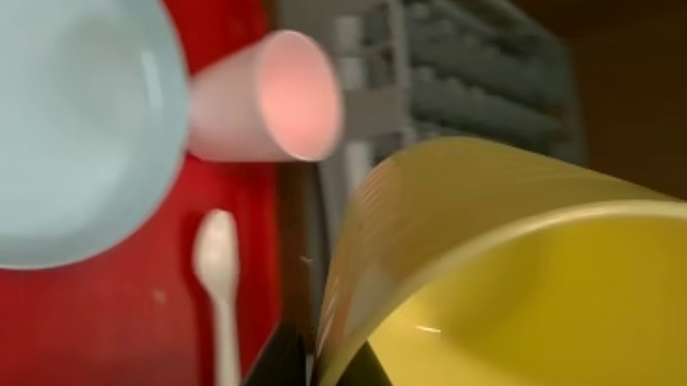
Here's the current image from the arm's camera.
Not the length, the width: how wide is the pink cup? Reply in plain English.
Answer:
The real width of the pink cup is roughly 8.9 cm.
